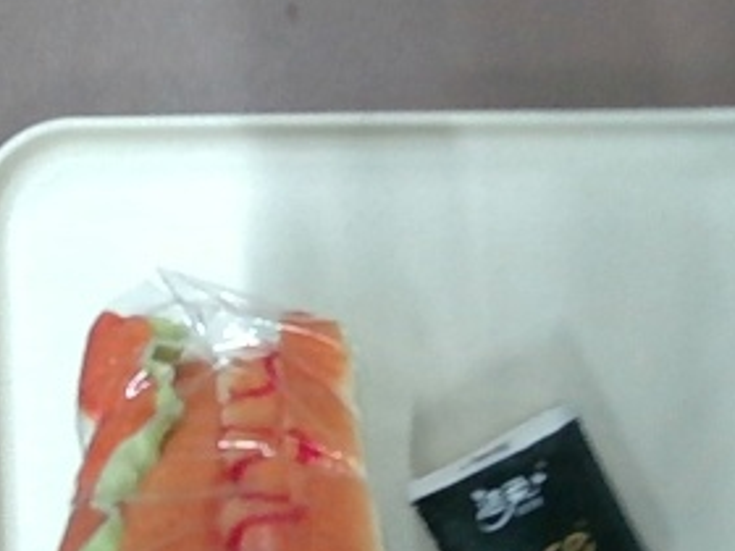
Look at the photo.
What depth does the camera see point [439, 205] at?
[A] 12 in
[B] 55 in
[C] 26 in
[D] 117 in
A
What is the distance between the camera and point [224, 182]?
[A] 12 in
[B] 26 in
A
What depth does the camera see point [208, 198] at?
[A] 25 in
[B] 52 in
[C] 12 in
[D] 107 in
C
what is distance of point [557, 431] to the camera
[A] 11 in
[B] 7 in
A
What distance separates point [19, 114] from the camera?
[A] 12 in
[B] 8 in
A
Taking depth into account, what's the distance between point [557, 431] and point [27, 161]?
[A] 3 in
[B] 7 in
[C] 2 in
[D] 5 in
B
